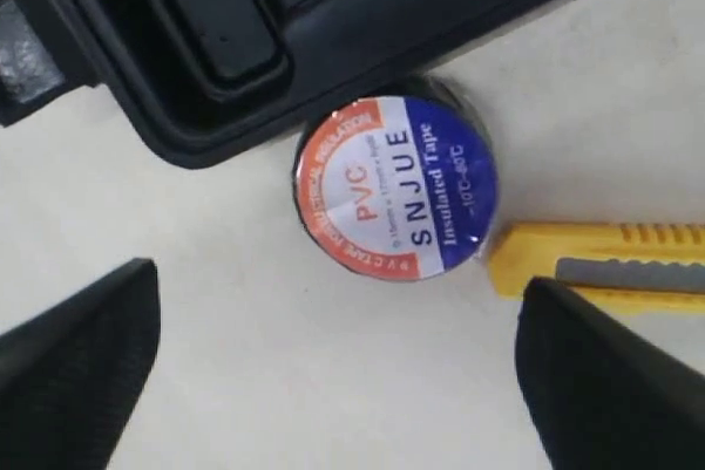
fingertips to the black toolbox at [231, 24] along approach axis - 5 centimeters.
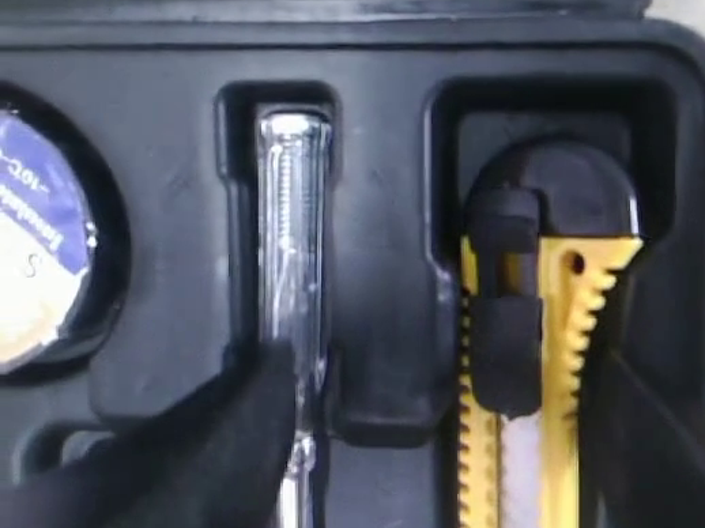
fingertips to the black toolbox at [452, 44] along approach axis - 2 centimeters.
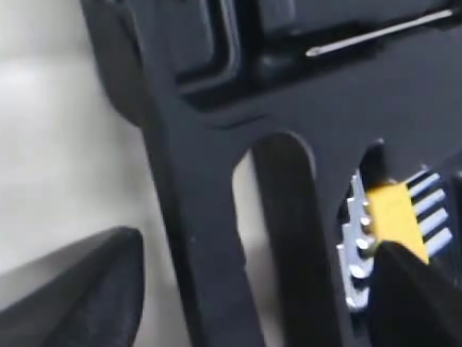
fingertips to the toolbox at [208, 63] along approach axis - 3 centimeters.
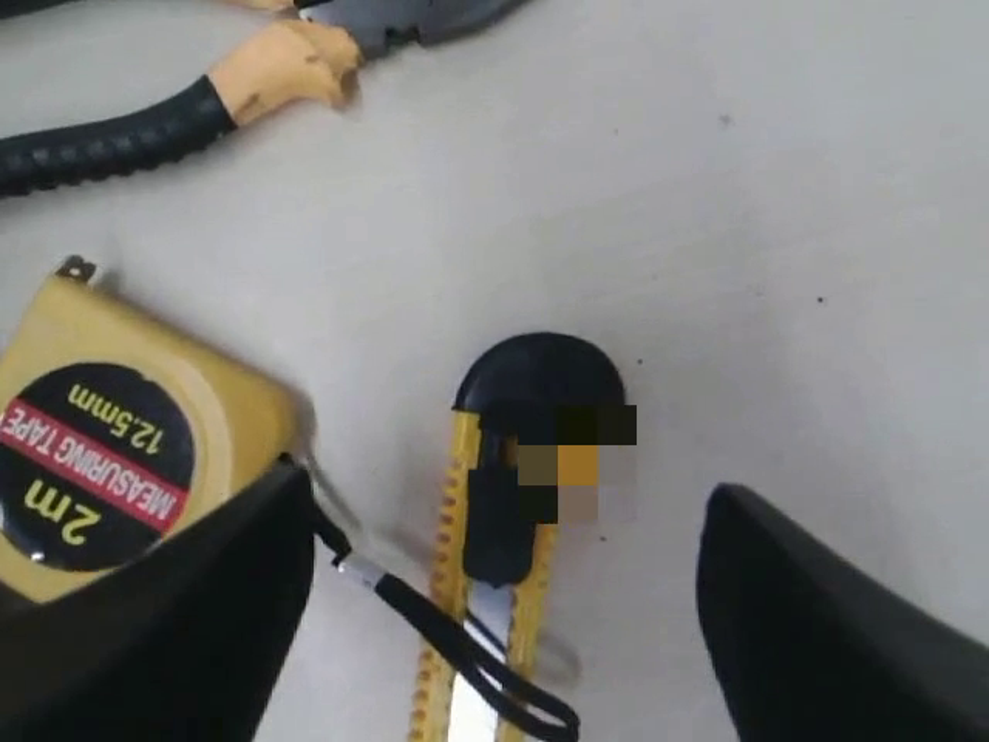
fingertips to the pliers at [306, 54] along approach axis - 8 centimeters.
